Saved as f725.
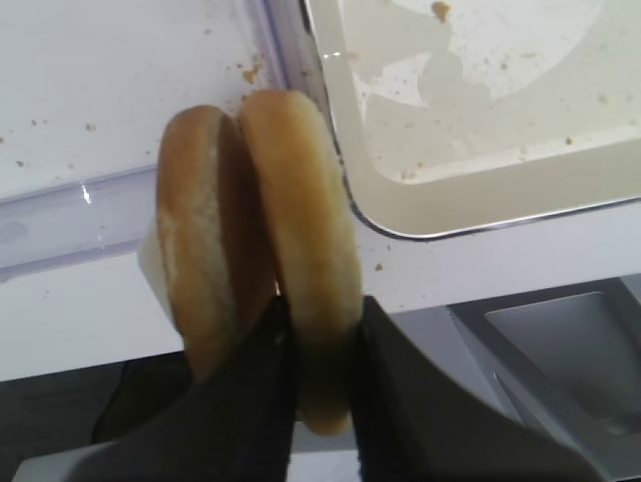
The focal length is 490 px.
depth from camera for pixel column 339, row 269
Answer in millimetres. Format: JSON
{"answer_mm": 99}

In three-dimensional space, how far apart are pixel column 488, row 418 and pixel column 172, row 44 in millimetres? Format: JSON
{"answer_mm": 148}

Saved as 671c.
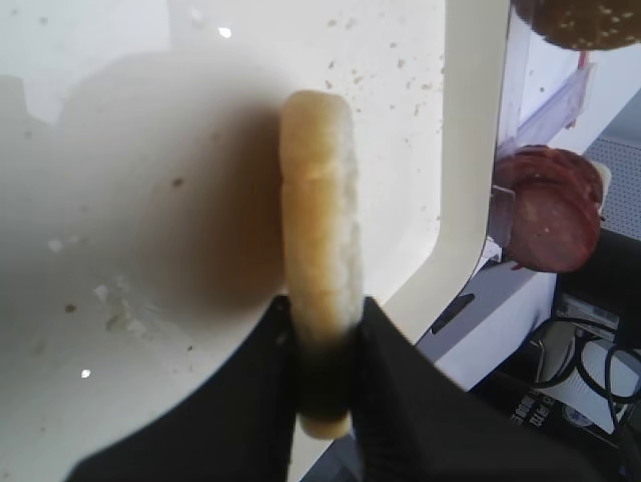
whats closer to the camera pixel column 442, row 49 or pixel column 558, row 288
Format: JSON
{"answer": "pixel column 442, row 49"}

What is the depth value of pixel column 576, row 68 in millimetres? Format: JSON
{"answer_mm": 357}

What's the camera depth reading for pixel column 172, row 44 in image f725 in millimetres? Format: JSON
{"answer_mm": 165}

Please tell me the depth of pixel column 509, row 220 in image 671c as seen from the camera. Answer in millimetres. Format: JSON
{"answer_mm": 271}

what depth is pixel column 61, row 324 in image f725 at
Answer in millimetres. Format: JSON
{"answer_mm": 234}

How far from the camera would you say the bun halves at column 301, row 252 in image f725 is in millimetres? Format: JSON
{"answer_mm": 98}

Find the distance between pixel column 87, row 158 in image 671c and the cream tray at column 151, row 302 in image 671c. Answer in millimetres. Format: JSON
{"answer_mm": 49}

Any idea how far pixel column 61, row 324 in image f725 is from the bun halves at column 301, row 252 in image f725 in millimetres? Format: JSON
{"answer_mm": 185}

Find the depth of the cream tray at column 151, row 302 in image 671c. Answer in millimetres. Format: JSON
{"answer_mm": 146}

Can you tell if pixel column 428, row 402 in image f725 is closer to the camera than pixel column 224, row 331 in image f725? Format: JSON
{"answer": true}

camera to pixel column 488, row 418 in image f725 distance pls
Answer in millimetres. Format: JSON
{"answer_mm": 67}

